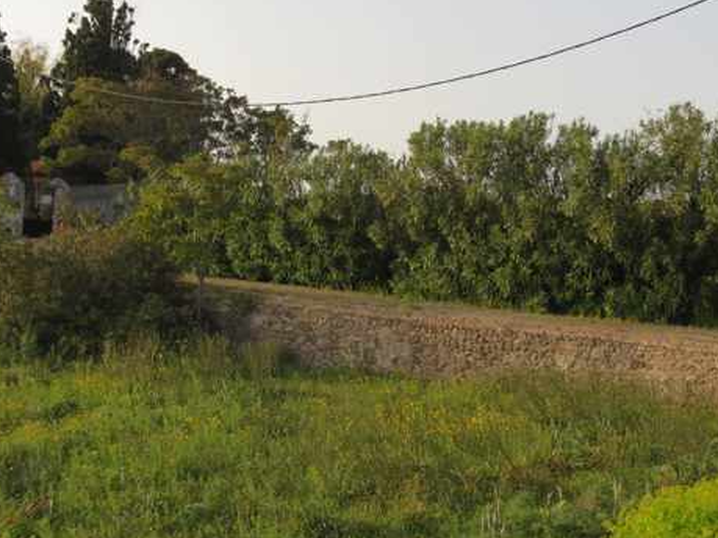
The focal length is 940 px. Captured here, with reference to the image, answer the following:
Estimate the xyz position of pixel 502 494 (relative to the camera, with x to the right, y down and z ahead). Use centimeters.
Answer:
(103, 162, 679)

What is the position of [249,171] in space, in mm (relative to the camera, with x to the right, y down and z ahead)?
(-2054, -1833, 17569)

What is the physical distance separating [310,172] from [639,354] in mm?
7793

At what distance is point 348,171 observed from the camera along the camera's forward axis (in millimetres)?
15905

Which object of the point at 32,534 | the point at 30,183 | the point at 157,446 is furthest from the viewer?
the point at 30,183

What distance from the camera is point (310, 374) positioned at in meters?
11.9

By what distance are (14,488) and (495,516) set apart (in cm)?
375

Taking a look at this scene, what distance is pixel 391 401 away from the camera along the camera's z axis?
9818 mm

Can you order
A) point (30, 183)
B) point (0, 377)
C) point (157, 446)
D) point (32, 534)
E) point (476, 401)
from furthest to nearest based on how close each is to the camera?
1. point (30, 183)
2. point (0, 377)
3. point (476, 401)
4. point (157, 446)
5. point (32, 534)

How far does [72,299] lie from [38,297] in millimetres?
496

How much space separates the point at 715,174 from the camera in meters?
11.9

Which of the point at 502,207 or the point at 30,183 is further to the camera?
the point at 30,183

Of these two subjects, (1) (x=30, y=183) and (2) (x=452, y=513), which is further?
(1) (x=30, y=183)

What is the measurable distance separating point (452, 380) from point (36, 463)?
5151 millimetres

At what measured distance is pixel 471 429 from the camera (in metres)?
8.08

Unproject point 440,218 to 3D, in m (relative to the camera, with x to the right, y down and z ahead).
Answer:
(1.23, -0.77, 14.37)

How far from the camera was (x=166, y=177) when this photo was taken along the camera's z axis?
1578 centimetres

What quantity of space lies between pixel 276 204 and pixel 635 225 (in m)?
6.86

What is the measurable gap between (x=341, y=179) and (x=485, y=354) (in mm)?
5519

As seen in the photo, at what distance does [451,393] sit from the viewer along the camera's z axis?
9897mm

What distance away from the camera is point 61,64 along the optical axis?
3798 centimetres

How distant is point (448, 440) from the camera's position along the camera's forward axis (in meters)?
7.83

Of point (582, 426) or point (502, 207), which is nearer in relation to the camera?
point (582, 426)
